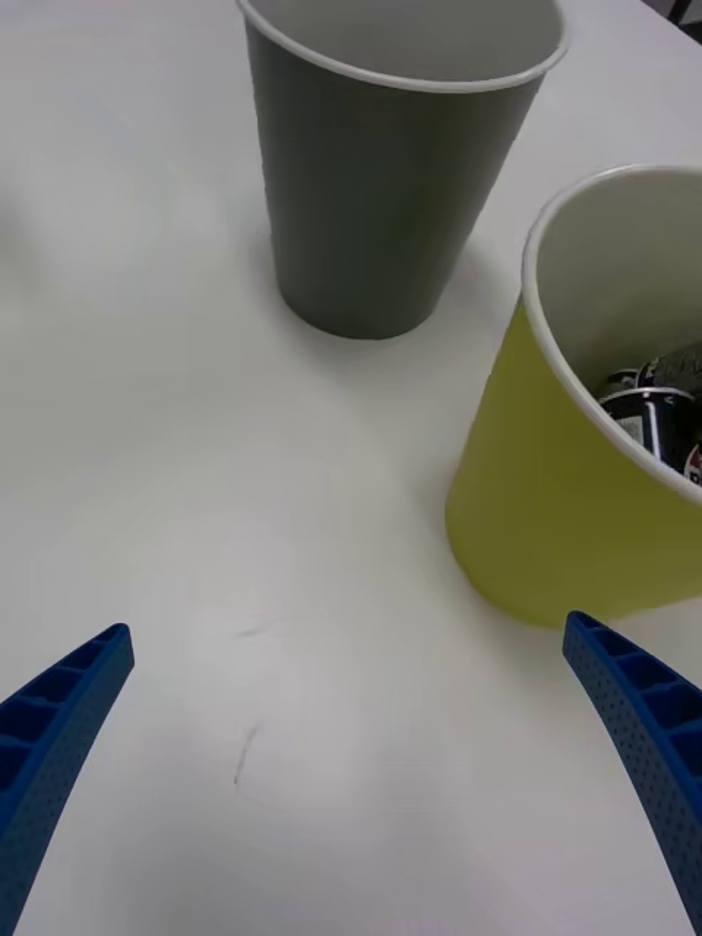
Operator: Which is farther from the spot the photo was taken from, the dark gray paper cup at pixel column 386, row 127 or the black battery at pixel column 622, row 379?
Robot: The black battery
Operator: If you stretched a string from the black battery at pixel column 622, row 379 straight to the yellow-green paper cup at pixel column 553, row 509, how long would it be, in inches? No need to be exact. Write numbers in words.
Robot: Six inches
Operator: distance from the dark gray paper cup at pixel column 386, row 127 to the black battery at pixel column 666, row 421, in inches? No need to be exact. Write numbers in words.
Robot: Nine inches
